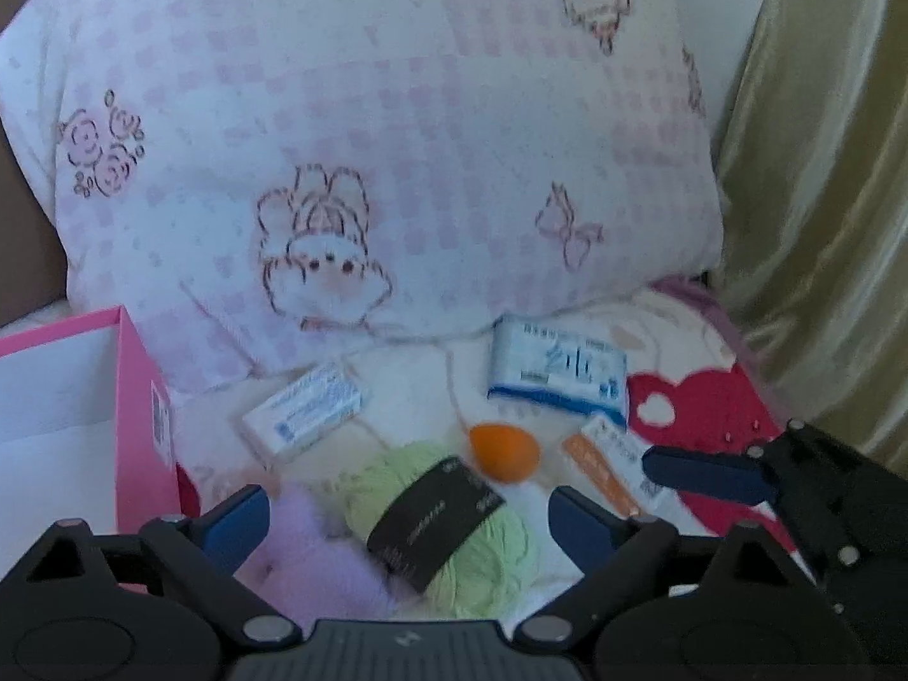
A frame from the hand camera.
Query: Moving sideways at a steady speed, the purple plush would exit the picture slowest by heading which way, right or left?
Result: right
Query: With sorted(objs, key=lambda o: o.x), would the open pink box located at (139, 421) appear before or after a detection at the image's centre column?
Result: before
Query: If the photo were rotated 180 degrees, would the orange ball located at (504, 452) be to the left or right of the purple plush?
Result: left
Query: Suppose you tipped the photo onto its side so its top edge faced right. Which of the green yarn ball located at (482, 561) or the blue-white tissue pack would sit nearer the left edge?
Result: the green yarn ball
Query: From the viewpoint of someone looking out from the camera, is the open pink box located at (139, 421) on their right or left?
Result: left
